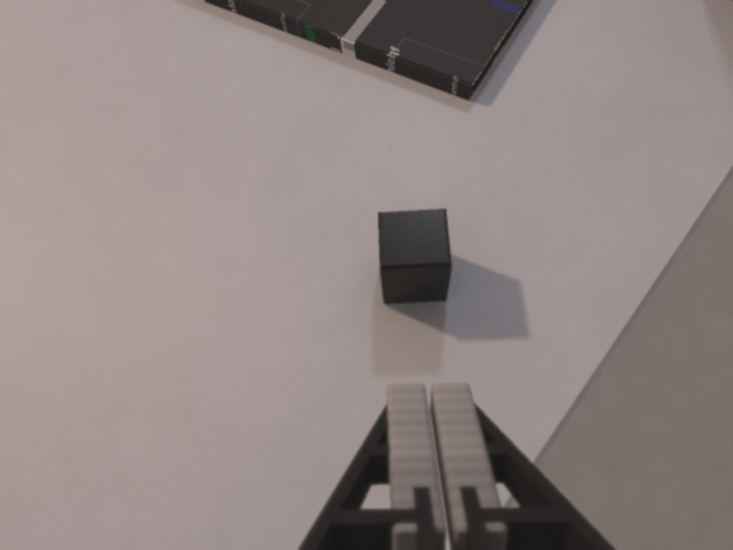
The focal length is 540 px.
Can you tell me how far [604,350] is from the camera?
185 mm

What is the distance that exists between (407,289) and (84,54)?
8.15 inches

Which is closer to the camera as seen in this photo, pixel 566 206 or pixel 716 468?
pixel 566 206

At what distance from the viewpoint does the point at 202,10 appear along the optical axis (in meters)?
0.28

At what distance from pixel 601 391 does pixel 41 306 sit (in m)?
1.03

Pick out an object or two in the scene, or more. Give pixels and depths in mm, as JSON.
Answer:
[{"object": "block", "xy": [414, 256], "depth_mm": 172}]

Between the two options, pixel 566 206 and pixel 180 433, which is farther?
pixel 566 206

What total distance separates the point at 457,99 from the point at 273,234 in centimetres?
10.1

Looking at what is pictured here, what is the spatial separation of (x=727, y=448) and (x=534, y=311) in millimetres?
1028

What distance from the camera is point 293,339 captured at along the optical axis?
0.20m

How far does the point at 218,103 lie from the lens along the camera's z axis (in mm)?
247

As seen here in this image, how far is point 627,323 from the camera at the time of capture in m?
0.19

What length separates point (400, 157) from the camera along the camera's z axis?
8.92 inches

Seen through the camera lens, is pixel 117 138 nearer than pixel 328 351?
No

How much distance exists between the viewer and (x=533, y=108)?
0.23 meters

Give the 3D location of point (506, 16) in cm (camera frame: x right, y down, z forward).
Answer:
(6.3, -11.6, 24.5)

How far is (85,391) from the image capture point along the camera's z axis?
0.630 ft

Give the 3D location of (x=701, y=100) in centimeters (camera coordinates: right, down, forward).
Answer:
(14.1, -7.3, 22.8)
